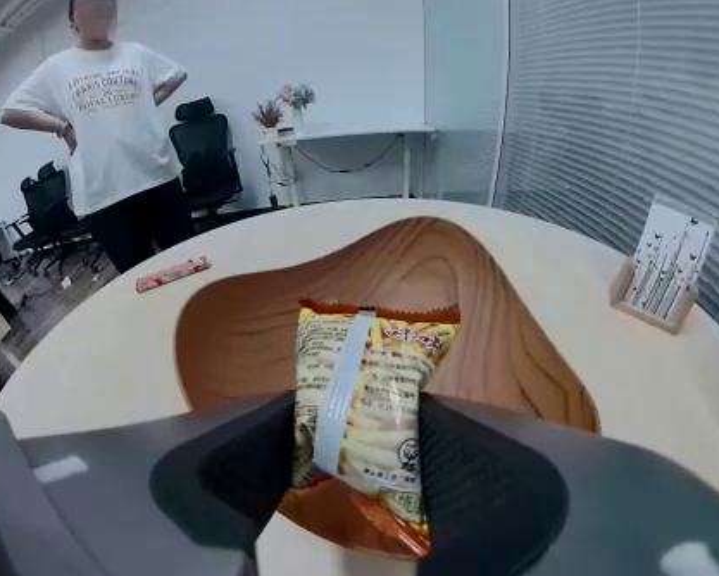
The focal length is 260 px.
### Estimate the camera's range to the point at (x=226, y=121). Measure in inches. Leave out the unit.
70.5

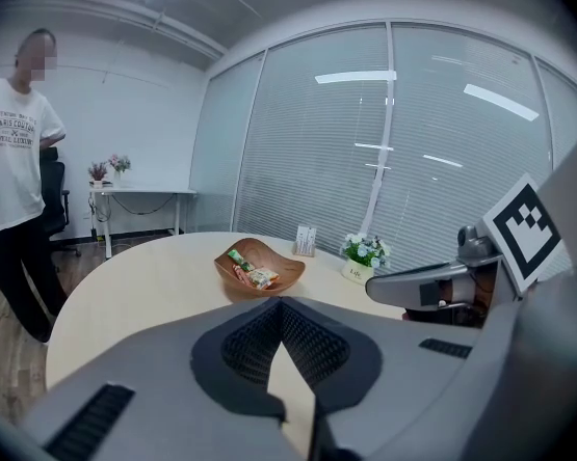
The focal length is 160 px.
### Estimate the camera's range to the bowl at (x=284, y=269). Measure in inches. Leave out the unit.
19.1

